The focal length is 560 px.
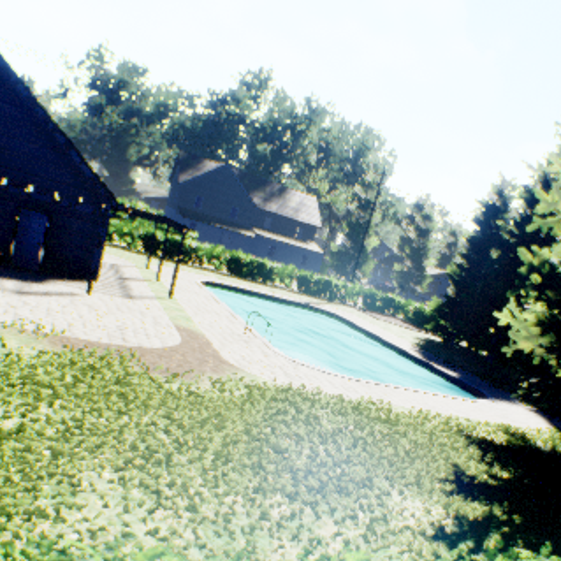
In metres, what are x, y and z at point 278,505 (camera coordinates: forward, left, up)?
(8.42, 0.04, -3.51)

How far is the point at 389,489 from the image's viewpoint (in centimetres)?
1014

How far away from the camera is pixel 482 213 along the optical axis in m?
39.0

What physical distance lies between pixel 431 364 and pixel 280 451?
1854 cm

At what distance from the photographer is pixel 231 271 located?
45.7 meters

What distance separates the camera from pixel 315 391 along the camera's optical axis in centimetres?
1621

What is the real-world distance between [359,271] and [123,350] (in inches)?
2596

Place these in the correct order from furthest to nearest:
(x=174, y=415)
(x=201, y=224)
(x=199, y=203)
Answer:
(x=199, y=203), (x=201, y=224), (x=174, y=415)

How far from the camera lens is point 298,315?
131 feet

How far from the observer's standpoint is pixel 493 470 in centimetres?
1262

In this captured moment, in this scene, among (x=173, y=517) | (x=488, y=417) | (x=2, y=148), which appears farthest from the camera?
(x=2, y=148)

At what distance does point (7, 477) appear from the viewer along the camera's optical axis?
7442 mm

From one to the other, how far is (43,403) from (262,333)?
95.5 ft

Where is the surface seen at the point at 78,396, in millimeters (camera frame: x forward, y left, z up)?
(11050, 3831, -2264)

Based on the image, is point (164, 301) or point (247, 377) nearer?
point (247, 377)

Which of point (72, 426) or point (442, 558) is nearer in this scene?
point (442, 558)

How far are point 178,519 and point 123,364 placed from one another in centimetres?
693

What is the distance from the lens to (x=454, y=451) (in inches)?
530

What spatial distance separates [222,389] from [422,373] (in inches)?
660

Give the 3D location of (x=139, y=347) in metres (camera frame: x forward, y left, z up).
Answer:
(16.08, 3.86, -1.92)

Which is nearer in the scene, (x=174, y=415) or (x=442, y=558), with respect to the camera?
(x=442, y=558)

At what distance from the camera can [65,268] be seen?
24.5 metres

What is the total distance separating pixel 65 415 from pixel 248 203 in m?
73.9
